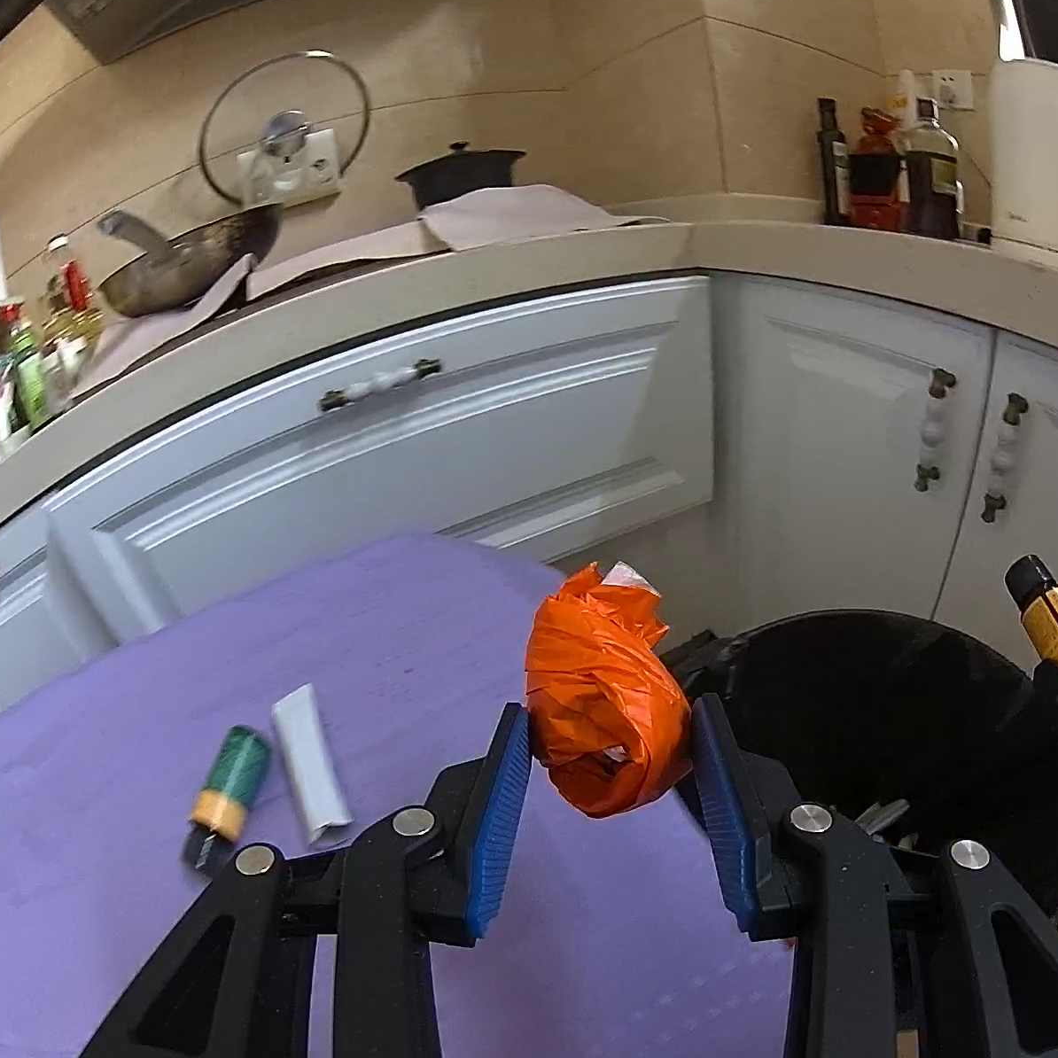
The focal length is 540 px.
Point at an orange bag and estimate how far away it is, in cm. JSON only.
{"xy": [610, 713], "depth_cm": 10.7}
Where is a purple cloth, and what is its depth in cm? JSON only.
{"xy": [614, 1005], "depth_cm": 12.2}
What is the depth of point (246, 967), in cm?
4.1
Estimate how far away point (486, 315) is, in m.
0.48
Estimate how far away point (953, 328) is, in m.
0.36
